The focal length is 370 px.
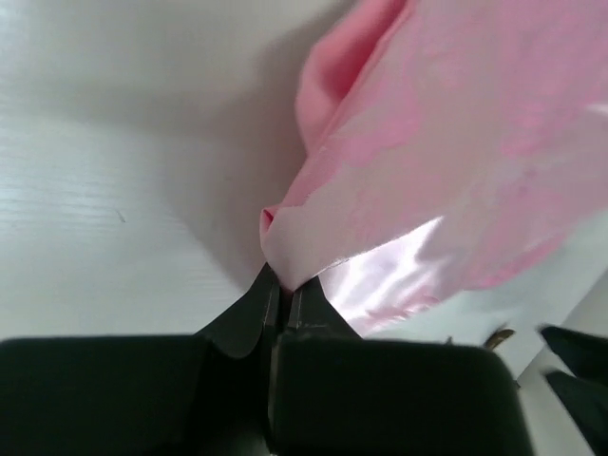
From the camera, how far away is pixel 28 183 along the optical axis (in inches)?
5.67

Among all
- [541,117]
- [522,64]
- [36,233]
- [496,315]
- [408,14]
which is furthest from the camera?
[496,315]

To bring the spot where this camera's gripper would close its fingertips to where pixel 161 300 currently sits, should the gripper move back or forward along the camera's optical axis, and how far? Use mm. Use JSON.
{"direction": "forward", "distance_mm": 54}

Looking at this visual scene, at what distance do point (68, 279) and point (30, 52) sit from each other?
98 mm

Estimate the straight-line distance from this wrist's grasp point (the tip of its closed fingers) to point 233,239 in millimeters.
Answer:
64

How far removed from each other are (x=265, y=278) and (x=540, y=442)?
3.174 feet

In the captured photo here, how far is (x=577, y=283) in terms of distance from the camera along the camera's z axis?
60.6cm

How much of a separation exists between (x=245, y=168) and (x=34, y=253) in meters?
0.099

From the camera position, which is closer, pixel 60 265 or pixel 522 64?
pixel 60 265

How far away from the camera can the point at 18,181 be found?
0.142 metres

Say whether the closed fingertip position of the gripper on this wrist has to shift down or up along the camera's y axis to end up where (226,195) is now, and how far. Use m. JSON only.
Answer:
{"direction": "up", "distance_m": 0.035}

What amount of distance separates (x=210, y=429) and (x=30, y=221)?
0.147 meters

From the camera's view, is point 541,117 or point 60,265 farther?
point 541,117

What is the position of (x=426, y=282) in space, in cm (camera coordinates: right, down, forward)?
(10.1, 4.2, 30.9)

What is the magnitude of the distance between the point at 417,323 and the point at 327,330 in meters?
0.335

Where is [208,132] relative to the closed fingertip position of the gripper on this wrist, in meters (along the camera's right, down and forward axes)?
(-0.036, -0.061, 0.016)

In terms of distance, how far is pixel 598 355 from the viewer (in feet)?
1.205

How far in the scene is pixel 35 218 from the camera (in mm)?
152

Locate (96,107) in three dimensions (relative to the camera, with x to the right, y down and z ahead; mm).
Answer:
(-79, -47, 141)

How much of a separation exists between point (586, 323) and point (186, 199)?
83.8 centimetres

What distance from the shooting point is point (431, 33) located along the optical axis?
0.189 metres

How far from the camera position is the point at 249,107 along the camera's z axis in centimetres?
16.8

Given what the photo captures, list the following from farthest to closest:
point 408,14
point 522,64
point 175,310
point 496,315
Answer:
point 496,315
point 522,64
point 175,310
point 408,14

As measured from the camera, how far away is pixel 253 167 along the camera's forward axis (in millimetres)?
185

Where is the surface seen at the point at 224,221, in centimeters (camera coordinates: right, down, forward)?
(-4.1, -0.5, 19.4)

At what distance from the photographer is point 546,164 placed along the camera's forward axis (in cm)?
31.2
